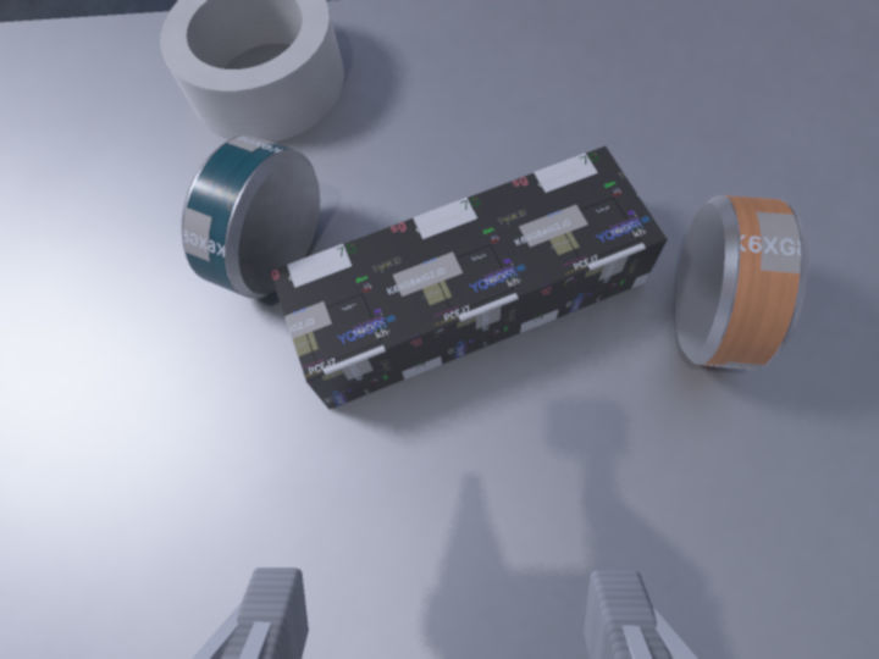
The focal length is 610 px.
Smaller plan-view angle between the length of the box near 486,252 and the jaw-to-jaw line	22°
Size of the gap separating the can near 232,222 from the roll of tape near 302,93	0.05 m
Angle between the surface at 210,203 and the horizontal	26°
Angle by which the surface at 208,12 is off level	90°
